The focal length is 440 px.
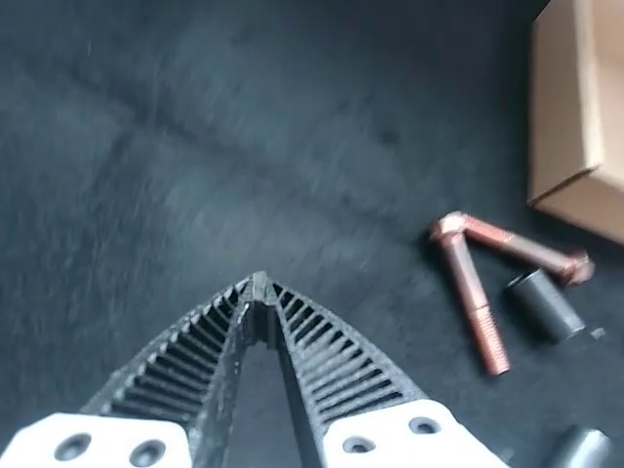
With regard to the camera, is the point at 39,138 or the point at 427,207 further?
the point at 427,207

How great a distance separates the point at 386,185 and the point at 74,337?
5.91 inches

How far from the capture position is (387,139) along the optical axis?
234 millimetres

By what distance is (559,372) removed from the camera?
0.206 m

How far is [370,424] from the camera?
76 mm

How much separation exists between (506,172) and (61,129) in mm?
224

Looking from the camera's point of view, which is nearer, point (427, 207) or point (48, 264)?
point (48, 264)

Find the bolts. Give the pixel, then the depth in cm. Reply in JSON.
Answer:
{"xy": [470, 307], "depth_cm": 19.9}

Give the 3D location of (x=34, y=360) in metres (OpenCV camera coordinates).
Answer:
(-0.088, 0.044, 0.146)

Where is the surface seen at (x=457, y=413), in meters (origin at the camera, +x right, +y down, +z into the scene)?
(0.064, 0.077, 0.184)

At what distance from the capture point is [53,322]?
0.500 ft

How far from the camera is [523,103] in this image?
11.01 inches

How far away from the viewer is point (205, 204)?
0.614 feet

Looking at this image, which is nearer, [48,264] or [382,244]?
[48,264]

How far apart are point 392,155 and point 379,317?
3.42 inches

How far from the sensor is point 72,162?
0.177 meters

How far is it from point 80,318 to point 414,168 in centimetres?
16.8

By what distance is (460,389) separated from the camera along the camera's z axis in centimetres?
18.8
